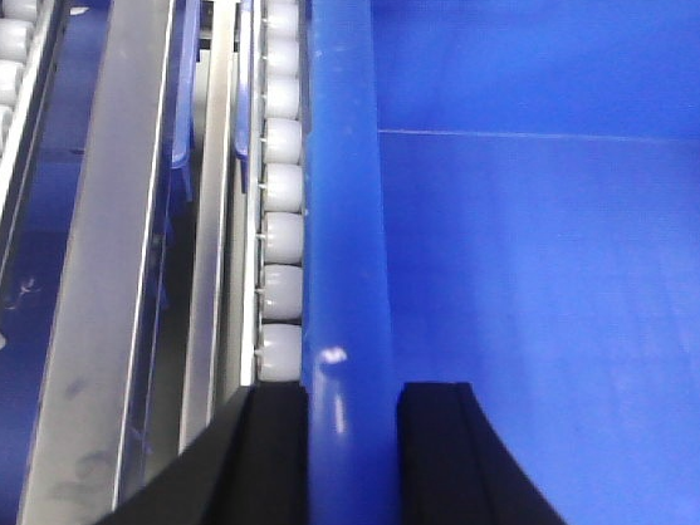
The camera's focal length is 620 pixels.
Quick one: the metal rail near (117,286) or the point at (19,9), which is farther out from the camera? That's the point at (19,9).
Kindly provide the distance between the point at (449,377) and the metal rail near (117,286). About 162 millimeters apart.
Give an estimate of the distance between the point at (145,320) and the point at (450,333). Around 145 millimeters.
